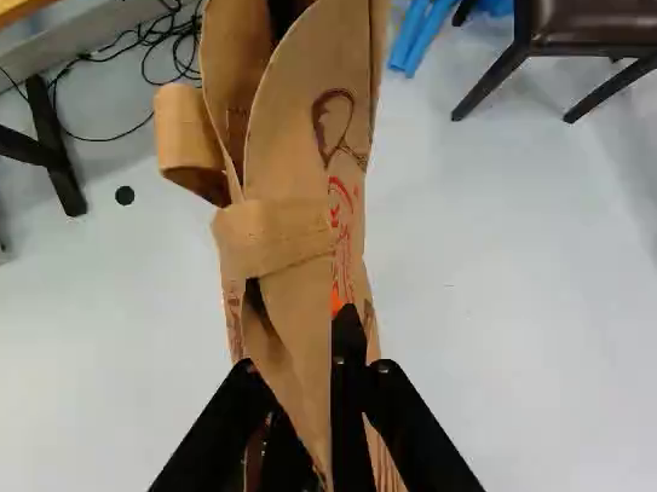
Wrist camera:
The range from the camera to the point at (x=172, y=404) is 1.04 meters.
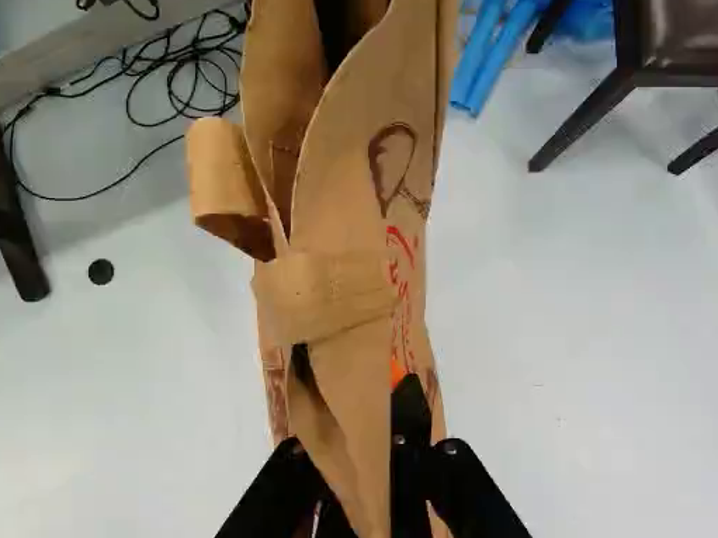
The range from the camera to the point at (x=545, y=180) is 0.99 meters.
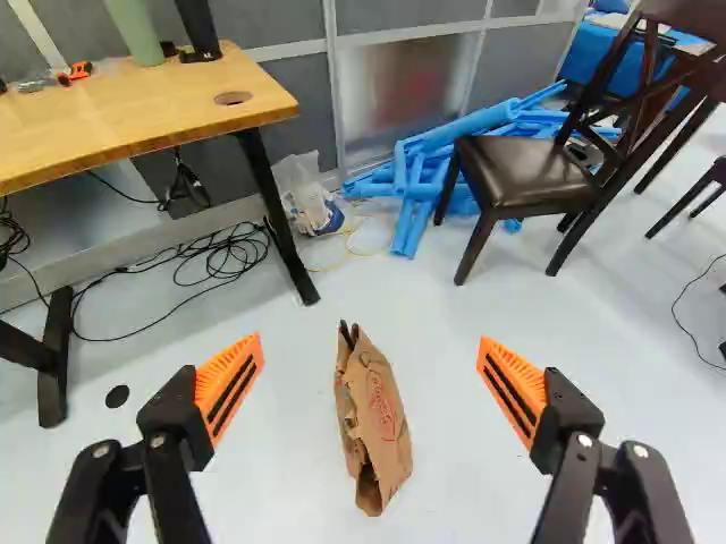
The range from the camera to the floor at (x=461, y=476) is 0.76 meters.
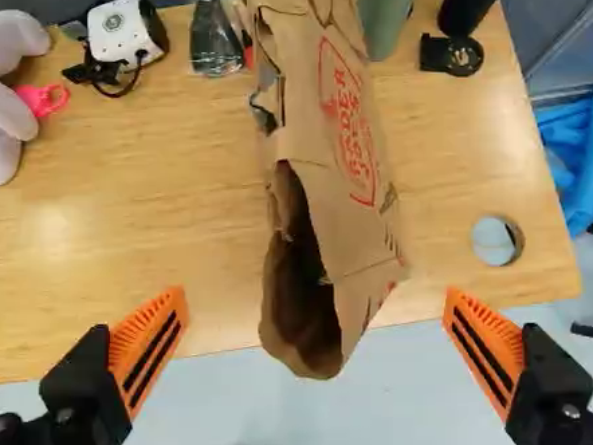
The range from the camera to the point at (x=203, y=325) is 0.48 meters.
